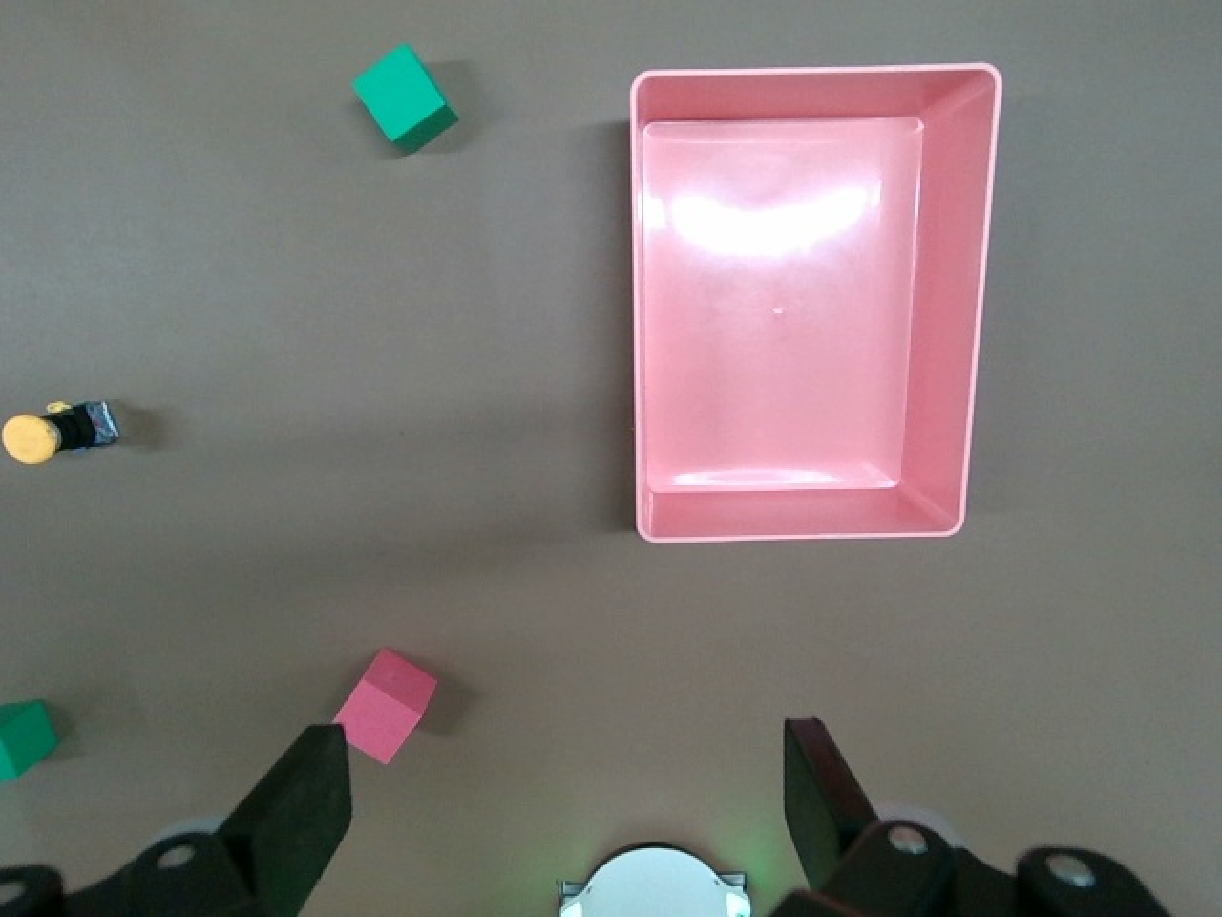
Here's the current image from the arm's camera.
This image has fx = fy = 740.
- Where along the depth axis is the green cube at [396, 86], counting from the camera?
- ~52.2 centimetres
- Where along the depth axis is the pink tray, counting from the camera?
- ~57.9 centimetres
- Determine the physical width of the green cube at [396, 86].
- ~4.8 centimetres
